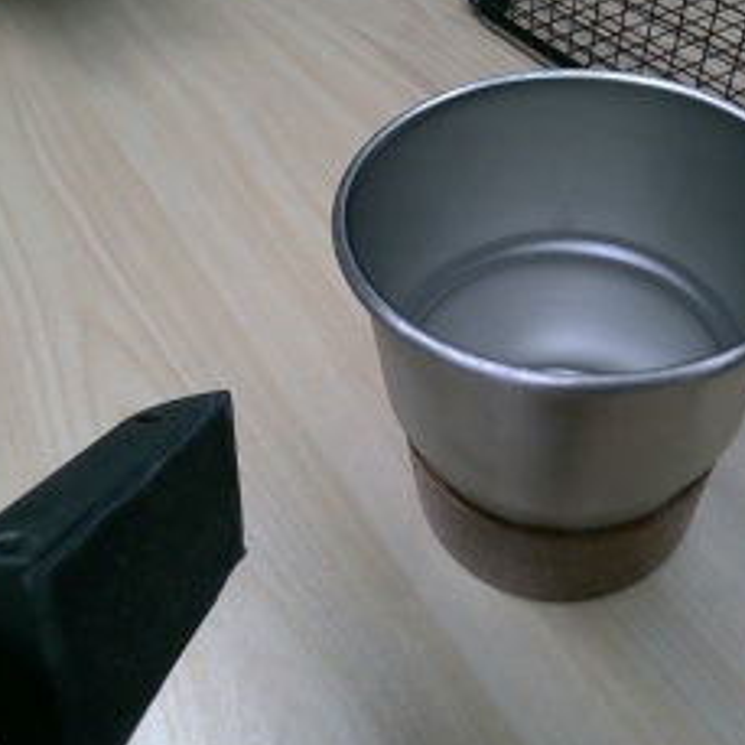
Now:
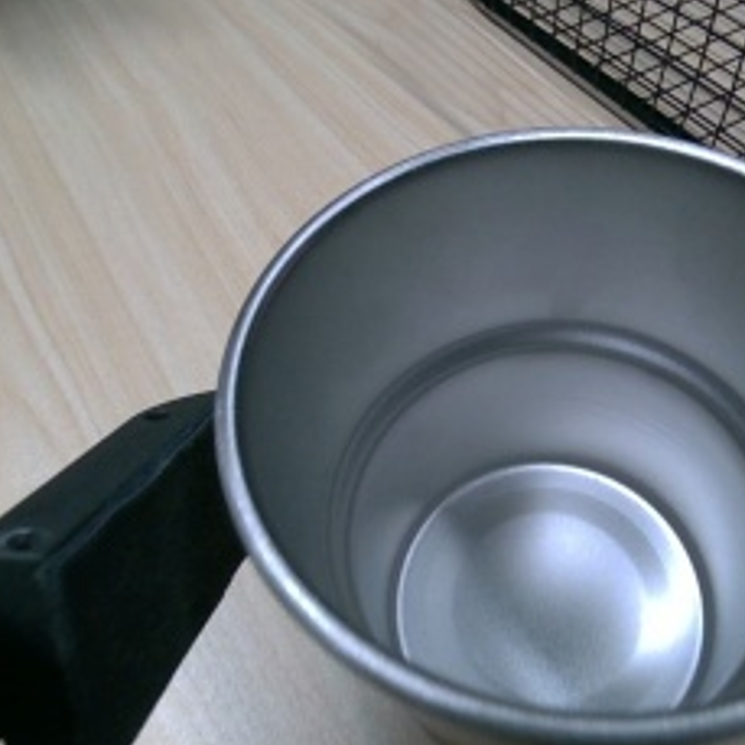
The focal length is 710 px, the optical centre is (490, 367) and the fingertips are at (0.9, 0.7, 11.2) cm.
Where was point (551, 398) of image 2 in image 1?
[552, 301]
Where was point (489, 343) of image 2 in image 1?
[508, 250]
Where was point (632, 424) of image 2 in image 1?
[613, 320]
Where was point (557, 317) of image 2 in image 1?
[559, 228]
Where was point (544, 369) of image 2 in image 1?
[548, 276]
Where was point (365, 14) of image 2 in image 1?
[384, 28]
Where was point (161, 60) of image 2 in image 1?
[207, 66]
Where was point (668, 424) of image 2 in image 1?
[639, 313]
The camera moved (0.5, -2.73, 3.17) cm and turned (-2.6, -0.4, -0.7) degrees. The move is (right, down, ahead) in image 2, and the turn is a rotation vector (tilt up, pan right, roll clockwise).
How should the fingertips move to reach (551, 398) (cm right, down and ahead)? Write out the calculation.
Match in image 1: (552, 301)
Lens distortion: small
Corrected for the turn = (552, 301) rotated by (2.6, 0.4, 0.7) degrees = (558, 269)
Parallax in y = 269 - 398 = -129 px
Pixels from centre = 269 - 367 = -98 px
Depth = (focal length * move down - pixels from centre * move ahead) / parallax = (710 * (-2.73) - (-98) * 3.17) / (-129) = (-1938.3 - (-310.66)) / (-129) = -1627.64 / (-129) = 12.6 cm
Right of the camera = (x - centre x) * depth / focal length = (551 - 490) * 12.6 / 710 = 1.1 cm
Down from the camera = (y - centre y) * depth / focal length = (398 - 367) * 12.6 / 710 = 0.6 cm
From the fingertips = (right, down, depth) - fingertips = (1.1, 0.6, 12.6) - (0.9, 0.7, 11.2) = (0.2, -0.1, 1.4) cm
Would the fingertips close on that exact spot? maybe
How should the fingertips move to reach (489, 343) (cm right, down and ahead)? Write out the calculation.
Match in image 1: (508, 250)
Lens distortion: small
Corrected for the turn = (508, 250) rotated by (2.6, 0.4, 0.7) degrees = (515, 217)
Parallax in y = 217 - 343 = -126 px
Pixels from centre = 217 - 367 = -150 px
Depth = (focal length * move down - pixels from centre * move ahead) / parallax = (710 * (-2.73) - (-150) * 3.17) / (-126) = (-1938.3 - (-475.5)) / (-126) = -1462.8 / (-126) = 11.6 cm
Right of the camera = (x - centre x) * depth / focal length = (489 - 490) * 11.6 / 710 = 0.0 cm
Down from the camera = (y - centre y) * depth / focal length = (343 - 367) * 11.6 / 710 = -0.4 cm
From the fingertips = (right, down, depth) - fingertips = (0.0, -0.4, 11.6) - (0.9, 0.7, 11.2) = (-0.9, -1.1, 0.4) cm
Would the fingertips close on that exact spot? maybe
